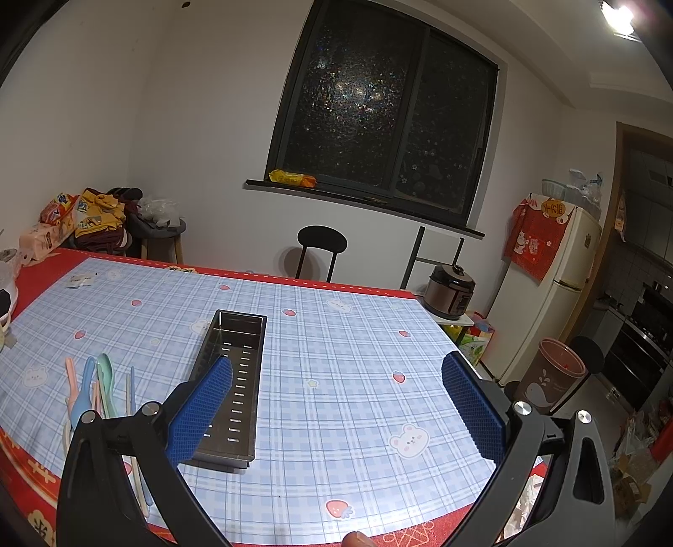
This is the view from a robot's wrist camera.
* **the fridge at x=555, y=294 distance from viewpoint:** 46 in
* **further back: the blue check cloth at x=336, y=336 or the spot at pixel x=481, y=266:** The spot at pixel x=481, y=266
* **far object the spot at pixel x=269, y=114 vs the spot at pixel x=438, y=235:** The spot at pixel x=438, y=235
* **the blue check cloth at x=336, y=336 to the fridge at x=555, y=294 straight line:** 60 in
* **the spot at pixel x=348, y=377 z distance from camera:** 16 in
